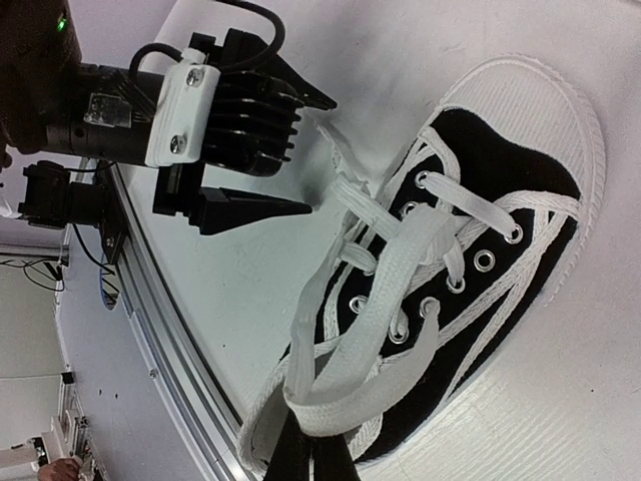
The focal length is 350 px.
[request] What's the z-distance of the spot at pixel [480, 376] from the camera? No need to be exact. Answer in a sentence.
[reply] Looking through the camera, the spot at pixel [480, 376] is about 16 centimetres away.
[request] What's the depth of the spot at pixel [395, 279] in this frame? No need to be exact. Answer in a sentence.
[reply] Relative to the camera, the spot at pixel [395, 279] sits at a depth of 10 centimetres.
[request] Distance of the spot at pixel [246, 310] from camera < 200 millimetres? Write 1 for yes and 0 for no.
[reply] 0
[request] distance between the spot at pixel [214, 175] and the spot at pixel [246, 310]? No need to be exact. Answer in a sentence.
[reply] The segment joining the spot at pixel [214, 175] and the spot at pixel [246, 310] has a length of 13 centimetres.
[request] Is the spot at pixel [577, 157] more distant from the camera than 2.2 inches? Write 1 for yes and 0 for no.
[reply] 1
